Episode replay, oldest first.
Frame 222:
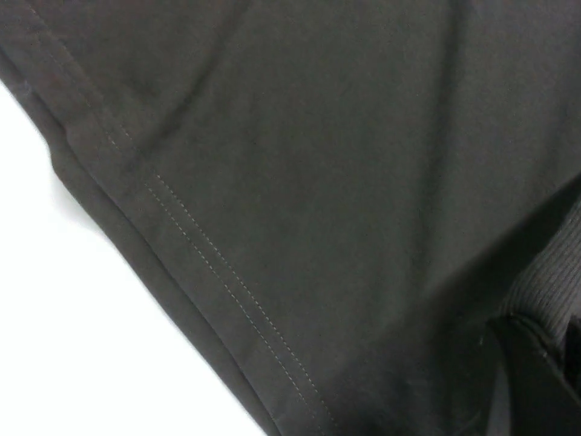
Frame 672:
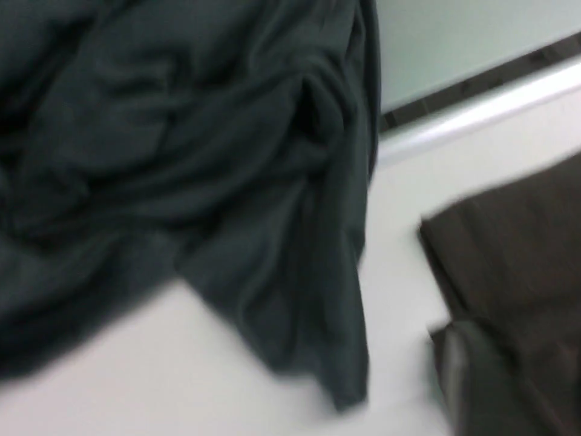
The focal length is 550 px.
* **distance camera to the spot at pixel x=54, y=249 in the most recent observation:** 19.5 centimetres.
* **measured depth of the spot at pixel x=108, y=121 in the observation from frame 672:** 18.3 centimetres.
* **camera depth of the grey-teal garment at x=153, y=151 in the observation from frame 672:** 18.6 centimetres.
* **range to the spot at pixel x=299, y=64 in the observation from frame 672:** 17.7 centimetres.
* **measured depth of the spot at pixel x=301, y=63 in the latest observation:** 17.7 centimetres.
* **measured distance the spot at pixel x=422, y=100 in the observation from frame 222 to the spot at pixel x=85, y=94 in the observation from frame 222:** 14.3 centimetres.
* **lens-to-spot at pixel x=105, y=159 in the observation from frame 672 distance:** 18.6 centimetres.
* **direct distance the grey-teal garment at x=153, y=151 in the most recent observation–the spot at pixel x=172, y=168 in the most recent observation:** 0.8 centimetres.
